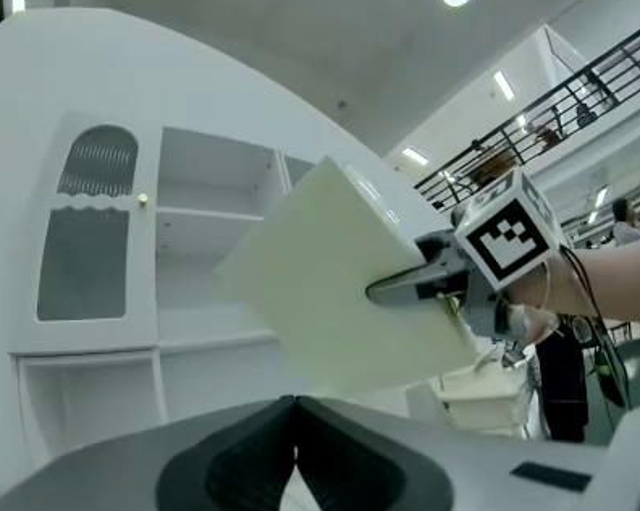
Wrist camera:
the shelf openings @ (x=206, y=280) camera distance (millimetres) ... 720
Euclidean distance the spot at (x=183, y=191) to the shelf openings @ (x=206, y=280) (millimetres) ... 339
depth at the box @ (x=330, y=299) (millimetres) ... 308
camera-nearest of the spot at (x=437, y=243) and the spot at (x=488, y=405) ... spot at (x=437, y=243)
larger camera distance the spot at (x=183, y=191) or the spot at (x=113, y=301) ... spot at (x=183, y=191)
